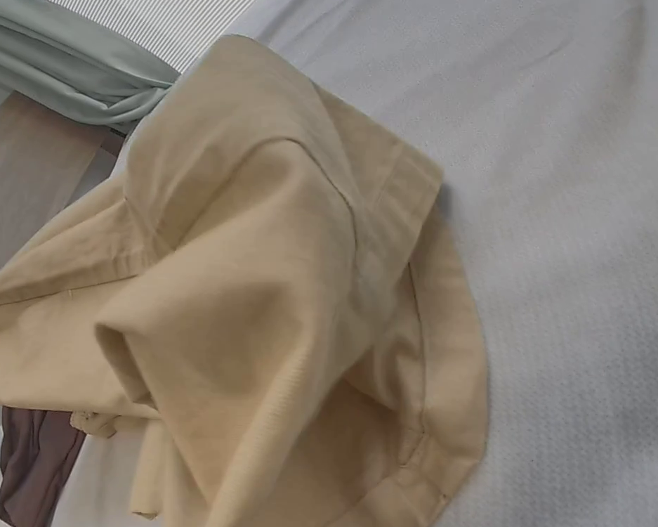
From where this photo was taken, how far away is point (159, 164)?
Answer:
Approx. 120 mm.
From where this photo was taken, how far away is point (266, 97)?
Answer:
Approx. 124 mm.
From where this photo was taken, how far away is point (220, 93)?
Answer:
Approx. 125 mm.
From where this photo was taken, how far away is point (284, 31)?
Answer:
Approx. 505 mm.
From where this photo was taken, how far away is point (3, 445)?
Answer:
Approx. 321 mm.
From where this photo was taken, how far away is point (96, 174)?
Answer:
Approx. 1147 mm.
